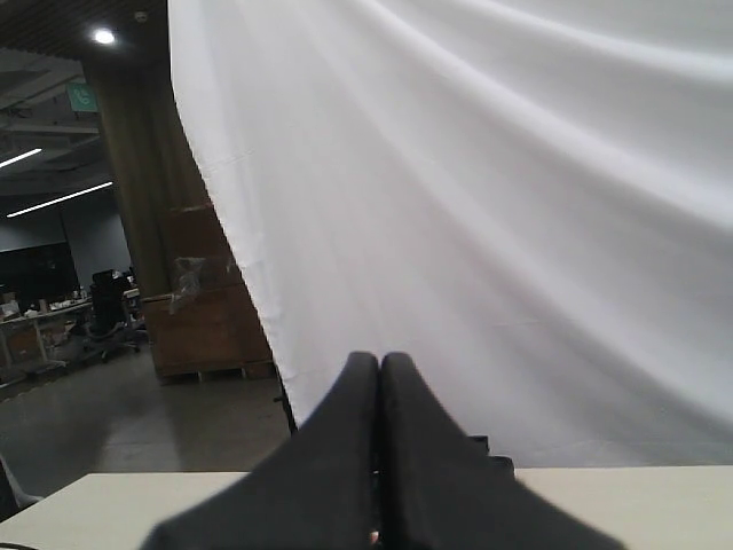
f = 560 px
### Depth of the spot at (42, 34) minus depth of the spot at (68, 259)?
-130 cm

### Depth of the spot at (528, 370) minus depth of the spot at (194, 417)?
-207 cm

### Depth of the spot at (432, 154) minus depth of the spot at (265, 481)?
70 cm

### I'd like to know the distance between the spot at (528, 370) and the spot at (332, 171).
40 cm

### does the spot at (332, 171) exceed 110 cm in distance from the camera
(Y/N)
N

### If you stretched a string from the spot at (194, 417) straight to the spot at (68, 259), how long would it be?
232 cm

